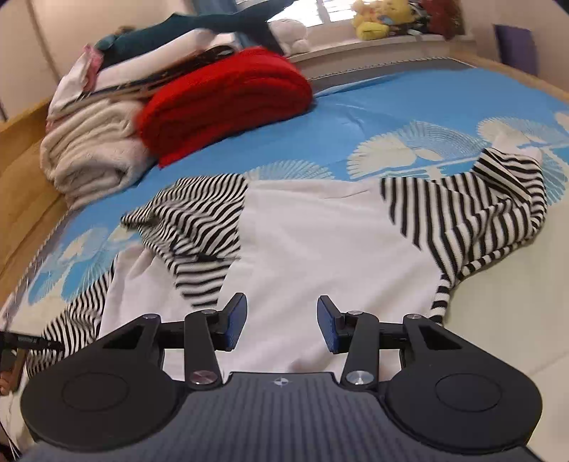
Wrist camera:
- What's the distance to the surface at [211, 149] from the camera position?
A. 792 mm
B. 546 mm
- A.
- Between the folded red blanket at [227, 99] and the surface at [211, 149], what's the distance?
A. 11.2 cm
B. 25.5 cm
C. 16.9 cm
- C.
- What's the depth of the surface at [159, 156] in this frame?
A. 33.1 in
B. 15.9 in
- A.
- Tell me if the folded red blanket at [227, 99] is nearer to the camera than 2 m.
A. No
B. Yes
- B.
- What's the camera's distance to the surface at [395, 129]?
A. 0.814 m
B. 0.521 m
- B.
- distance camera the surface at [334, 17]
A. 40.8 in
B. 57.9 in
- B.
